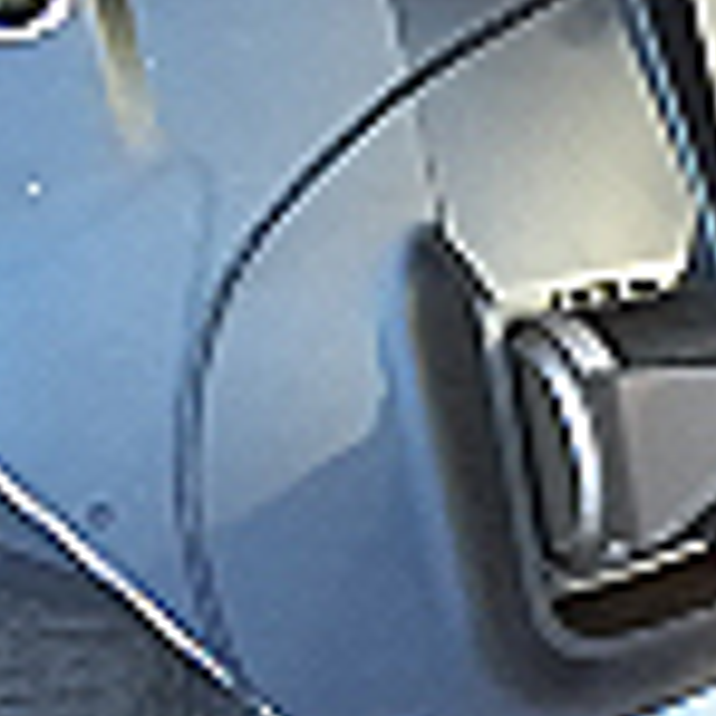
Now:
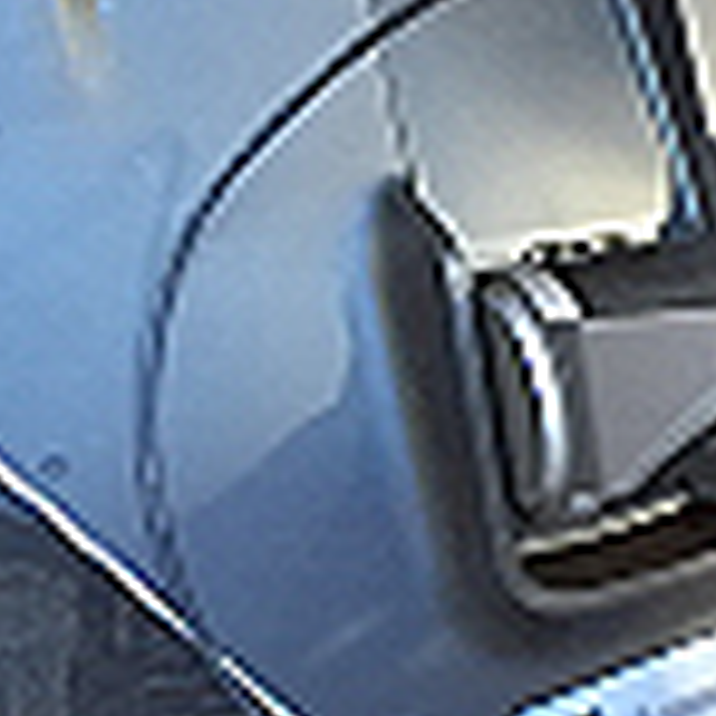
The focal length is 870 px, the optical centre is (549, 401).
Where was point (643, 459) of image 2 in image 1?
[682, 509]
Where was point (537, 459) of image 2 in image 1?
[572, 509]
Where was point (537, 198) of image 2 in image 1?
[565, 244]
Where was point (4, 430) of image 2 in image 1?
[51, 479]
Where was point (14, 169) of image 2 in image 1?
[61, 224]
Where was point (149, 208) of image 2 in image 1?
[190, 259]
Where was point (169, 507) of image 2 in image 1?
[207, 555]
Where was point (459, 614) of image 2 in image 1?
[492, 657]
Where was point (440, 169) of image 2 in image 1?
[470, 216]
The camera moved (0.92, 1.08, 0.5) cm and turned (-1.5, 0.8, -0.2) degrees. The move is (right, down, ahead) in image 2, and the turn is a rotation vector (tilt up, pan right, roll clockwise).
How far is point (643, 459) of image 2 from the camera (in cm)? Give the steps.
Match in image 1: (682, 509)
Lens distortion: small
With the camera's turn undone = (682, 509) rotated by (1.5, -0.8, 0.2) degrees = (669, 486)
Disparity in y = 486 - 459 = 27 px
Pixels from centre = 486 - 401 = 85 px
Depth = (focal length · move down - pixels from centre · move ahead) / disparity = (870 · 1.08 - 85 · 0.5) / 27 = (939.6 - 42.5) / 27 = 897.1 / 27 = 33.2 cm
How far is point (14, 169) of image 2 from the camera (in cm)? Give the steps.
Match in image 1: (61, 224)
Lens distortion: small
With the camera's turn undone = (61, 224) rotated by (1.5, -0.8, 0.2) degrees = (43, 197)
Disparity in x = 43 - 14 = 29 px
Pixels from centre = 43 - 549 = -506 px
Depth = (focal length · move right - pixels from centre · move ahead) / disparity = (870 · 0.92 - (-506) · 0.5) / 29 = (800.4 - (-253)) / 29 = 1053.4 / 29 = 36.3 cm
